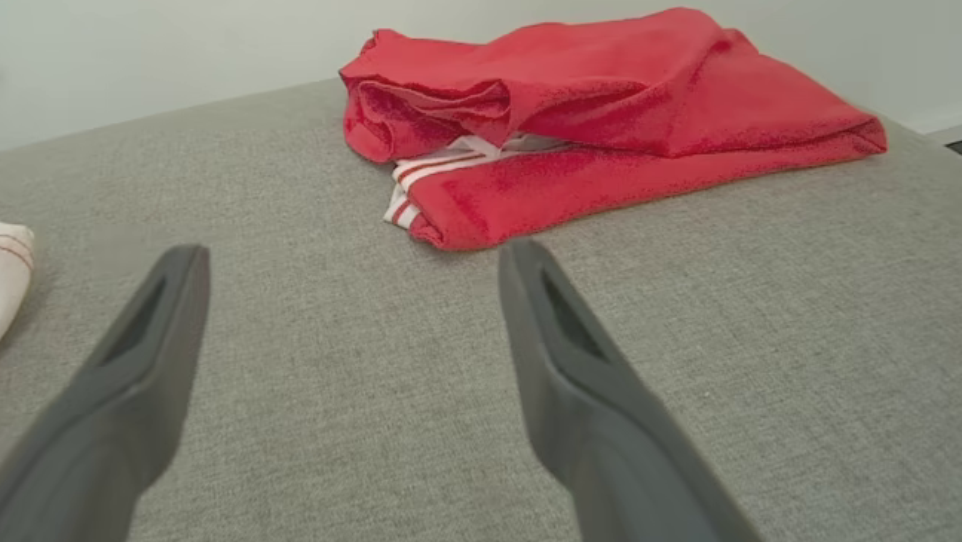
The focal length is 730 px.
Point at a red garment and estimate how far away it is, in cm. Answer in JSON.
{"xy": [587, 119], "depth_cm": 28.6}
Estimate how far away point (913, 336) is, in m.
0.22
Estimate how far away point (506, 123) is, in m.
0.27
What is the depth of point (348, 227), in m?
0.30
